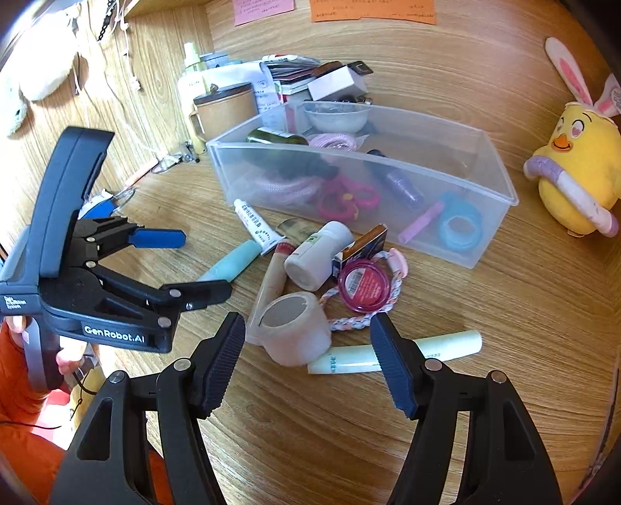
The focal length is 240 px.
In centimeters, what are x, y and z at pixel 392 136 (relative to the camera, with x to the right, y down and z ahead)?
(10.8, -15.2, 26.0)

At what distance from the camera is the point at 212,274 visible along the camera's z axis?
6.74 inches

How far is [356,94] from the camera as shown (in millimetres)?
315

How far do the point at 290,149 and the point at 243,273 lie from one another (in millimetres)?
102

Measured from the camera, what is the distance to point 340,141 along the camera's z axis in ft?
0.797

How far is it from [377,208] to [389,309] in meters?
0.074

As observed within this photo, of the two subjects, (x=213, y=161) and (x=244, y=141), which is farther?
(x=244, y=141)

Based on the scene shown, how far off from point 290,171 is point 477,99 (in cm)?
32.7

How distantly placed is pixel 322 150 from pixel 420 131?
6.50 inches

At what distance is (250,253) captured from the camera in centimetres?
18.6

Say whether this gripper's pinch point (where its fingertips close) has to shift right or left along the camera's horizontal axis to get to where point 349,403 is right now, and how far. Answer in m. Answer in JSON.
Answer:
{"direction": "right", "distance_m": 0.023}

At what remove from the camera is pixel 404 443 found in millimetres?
92

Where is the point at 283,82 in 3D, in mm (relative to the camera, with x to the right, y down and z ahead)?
(-34, -261, 289)

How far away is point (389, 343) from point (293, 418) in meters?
0.073

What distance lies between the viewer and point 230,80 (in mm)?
292

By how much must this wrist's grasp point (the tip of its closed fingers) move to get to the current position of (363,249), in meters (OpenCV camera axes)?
(0.037, -0.042, 0.028)

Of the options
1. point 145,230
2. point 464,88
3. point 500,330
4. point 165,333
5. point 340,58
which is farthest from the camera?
point 340,58

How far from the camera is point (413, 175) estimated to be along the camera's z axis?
133 millimetres

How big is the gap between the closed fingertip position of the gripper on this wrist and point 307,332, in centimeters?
1.4

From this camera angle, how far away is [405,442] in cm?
9.3

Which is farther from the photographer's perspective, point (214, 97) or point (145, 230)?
point (214, 97)

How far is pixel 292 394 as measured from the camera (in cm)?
12.1

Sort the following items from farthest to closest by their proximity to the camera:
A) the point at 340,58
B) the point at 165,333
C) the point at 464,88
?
the point at 340,58 > the point at 464,88 > the point at 165,333

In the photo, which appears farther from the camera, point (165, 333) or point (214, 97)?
point (214, 97)

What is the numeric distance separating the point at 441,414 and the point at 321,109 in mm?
333

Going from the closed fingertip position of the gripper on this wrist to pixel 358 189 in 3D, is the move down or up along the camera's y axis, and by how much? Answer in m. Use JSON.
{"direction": "up", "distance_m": 0.086}

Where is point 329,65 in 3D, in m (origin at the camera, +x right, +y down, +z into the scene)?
(0.035, -0.284, 0.271)
